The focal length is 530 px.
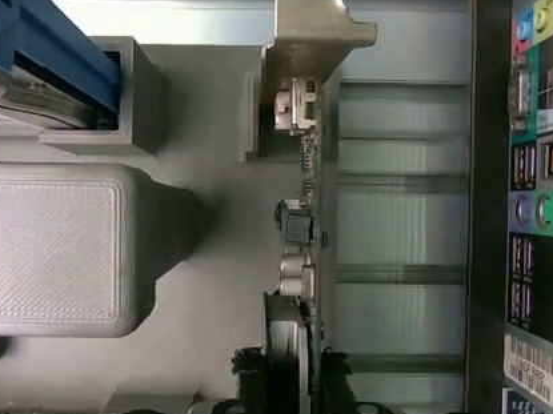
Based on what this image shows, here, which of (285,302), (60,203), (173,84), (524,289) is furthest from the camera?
(173,84)

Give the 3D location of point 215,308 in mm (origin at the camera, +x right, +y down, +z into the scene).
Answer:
(-26, 43, 222)

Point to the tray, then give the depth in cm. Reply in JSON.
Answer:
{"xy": [191, 91], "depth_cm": 22.1}

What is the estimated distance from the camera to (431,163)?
230 mm

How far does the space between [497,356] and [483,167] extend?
0.08 m

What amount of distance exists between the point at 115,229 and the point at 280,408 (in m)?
0.08

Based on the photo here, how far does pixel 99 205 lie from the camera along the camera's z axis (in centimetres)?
8.2

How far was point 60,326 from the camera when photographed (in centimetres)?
8.3

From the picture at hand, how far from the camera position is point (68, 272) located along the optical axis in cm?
8.2

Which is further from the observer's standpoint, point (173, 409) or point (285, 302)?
point (173, 409)

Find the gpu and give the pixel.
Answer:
(311, 210)

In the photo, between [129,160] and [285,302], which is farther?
[129,160]

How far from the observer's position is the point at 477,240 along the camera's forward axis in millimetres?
214

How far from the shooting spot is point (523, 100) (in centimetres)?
20.1

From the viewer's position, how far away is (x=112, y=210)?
82 millimetres

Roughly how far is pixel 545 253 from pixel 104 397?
183mm

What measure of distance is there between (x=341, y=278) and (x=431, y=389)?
2.46 inches

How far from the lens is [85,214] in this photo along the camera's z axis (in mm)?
82

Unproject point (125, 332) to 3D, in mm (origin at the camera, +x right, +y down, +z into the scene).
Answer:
(-25, 21, 85)
